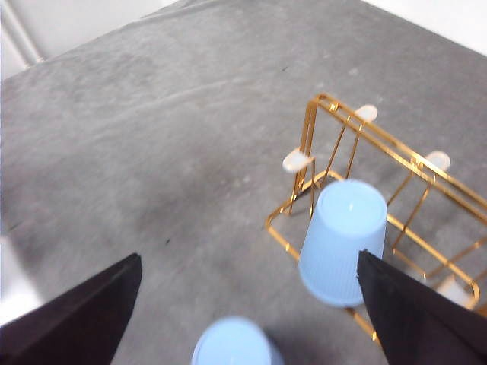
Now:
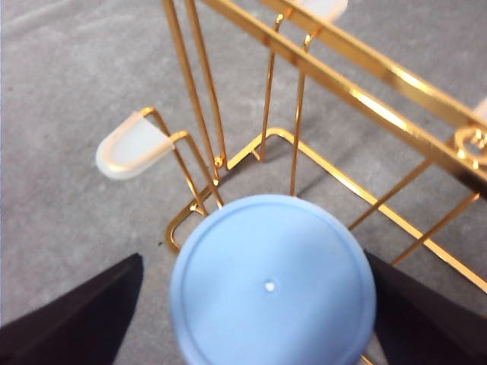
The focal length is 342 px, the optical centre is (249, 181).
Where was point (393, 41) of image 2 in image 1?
[400, 127]
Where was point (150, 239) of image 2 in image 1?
[256, 225]
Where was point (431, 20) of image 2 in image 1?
[423, 117]
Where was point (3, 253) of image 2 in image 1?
[173, 226]
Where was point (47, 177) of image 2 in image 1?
[196, 187]
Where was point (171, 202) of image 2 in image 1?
[268, 206]
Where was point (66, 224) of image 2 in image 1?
[208, 213]
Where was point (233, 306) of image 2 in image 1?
[339, 210]
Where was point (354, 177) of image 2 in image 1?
hidden
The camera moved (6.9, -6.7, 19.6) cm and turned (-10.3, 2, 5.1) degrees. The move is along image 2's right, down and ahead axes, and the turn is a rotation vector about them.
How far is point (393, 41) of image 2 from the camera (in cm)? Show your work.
In image 1: (400, 127)
Lens distortion: small
Corrected for the turn = (400, 127) rotated by (10.3, -2, -5.1) degrees = (385, 49)
Shift in x = 385 - 393 = -8 px, too small to triangulate
Depth ≈ 31.5 cm
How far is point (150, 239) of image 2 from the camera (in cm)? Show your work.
In image 1: (256, 225)
Lens distortion: small
Corrected for the turn = (256, 225) rotated by (10.3, -2, -5.1) degrees = (245, 163)
Shift in x = 245 - 150 = 95 px
Pixels from centre = 245 - 249 = -4 px
Depth = (focal length · move right - pixels from centre · move ahead) / shift = (342 · 6.9 - (-4) · 19.6) / 95 = (2359.8 - (-78.4)) / 95 = 2438.2 / 95 = 25.7 cm
